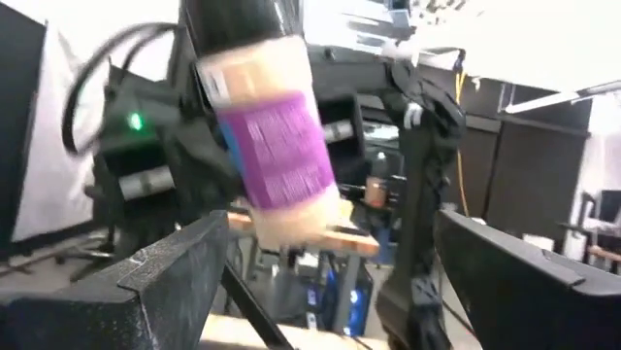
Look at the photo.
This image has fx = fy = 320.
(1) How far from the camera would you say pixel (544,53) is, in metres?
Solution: 3.451
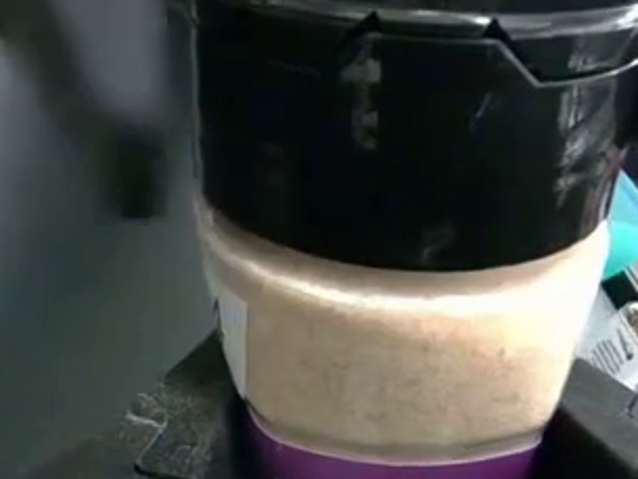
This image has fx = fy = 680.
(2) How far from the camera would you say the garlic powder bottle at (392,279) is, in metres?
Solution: 0.062
